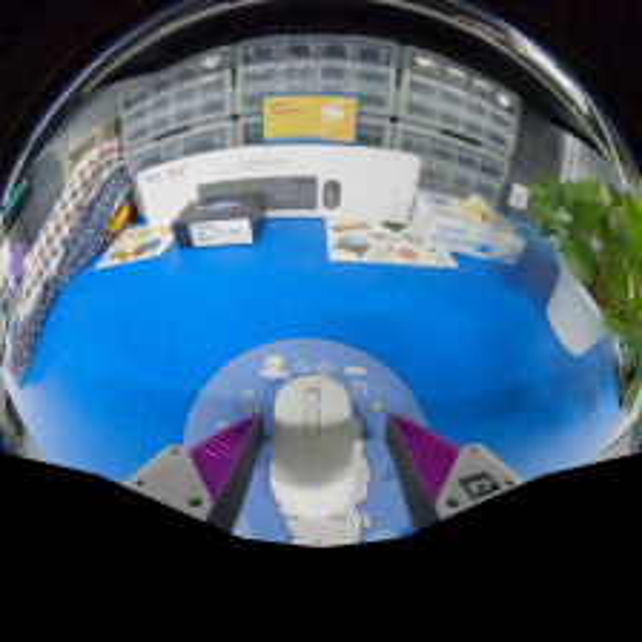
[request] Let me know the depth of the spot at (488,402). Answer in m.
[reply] 0.213
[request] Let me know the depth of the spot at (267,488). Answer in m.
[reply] 0.160
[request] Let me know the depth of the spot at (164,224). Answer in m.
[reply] 0.416
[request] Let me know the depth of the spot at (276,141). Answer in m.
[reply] 0.316
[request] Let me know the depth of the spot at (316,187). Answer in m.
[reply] 0.382
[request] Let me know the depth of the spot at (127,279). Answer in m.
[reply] 0.321
